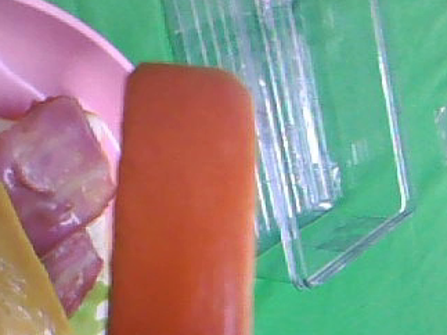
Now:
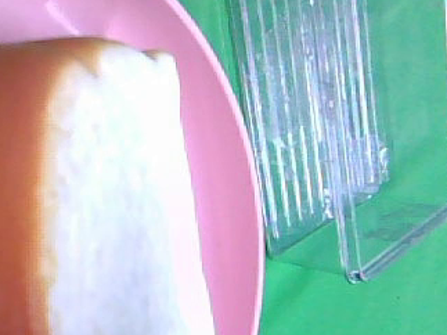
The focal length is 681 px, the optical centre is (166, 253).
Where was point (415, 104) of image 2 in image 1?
[360, 125]
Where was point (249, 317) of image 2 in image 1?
hidden
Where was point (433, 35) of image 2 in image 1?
[370, 62]
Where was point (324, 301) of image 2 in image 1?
[287, 310]
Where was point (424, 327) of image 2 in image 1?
[391, 333]
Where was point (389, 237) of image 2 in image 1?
[338, 247]
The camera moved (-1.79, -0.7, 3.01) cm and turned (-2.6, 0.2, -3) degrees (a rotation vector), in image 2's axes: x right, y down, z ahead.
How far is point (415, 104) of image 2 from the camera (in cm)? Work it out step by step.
In image 1: (360, 125)
Lens distortion: small
With the camera's turn undone = (360, 125) rotated by (2.6, -0.2, 3) degrees = (367, 103)
Disparity in x = 367 - 415 = -48 px
Pixels from centre = 367 - 166 = 201 px
Depth = (focal length * move right - pixels from centre * move ahead) / disparity = (681 * (-1.79) - 201 * 3.01) / (-48) = (-1218.99 - 605.01) / (-48) = -1824 / (-48) = 38.0 cm
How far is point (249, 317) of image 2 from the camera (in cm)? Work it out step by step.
In image 1: hidden, so can't triangulate
Depth ≈ 26.7 cm
